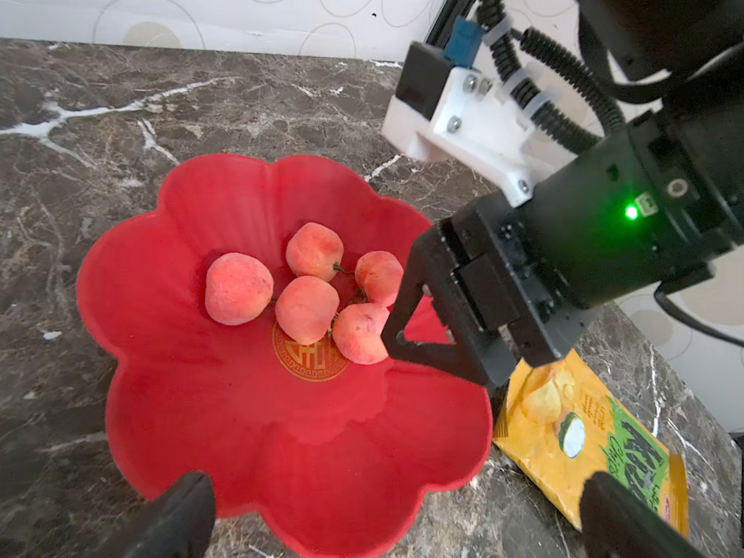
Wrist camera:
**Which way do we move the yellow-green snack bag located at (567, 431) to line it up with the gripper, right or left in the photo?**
left

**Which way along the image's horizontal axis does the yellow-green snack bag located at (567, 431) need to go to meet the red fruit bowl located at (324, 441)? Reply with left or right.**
left

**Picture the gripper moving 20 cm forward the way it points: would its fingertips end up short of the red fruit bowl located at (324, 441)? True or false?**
false

